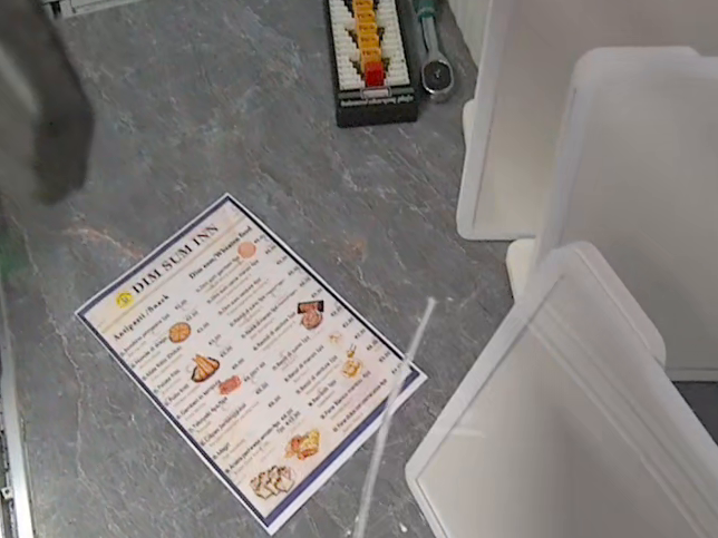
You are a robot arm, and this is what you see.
Is the menu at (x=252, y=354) thinner than 8 inches across? Write 1 for yes and 0 for no. 1
Seen from the wrist camera, is moving the small connector board at (x=370, y=58) toward the menu a move to the right or to the left? left
vertically in the picture, does the small connector board at (x=370, y=58) go down or up to reach the menu? down
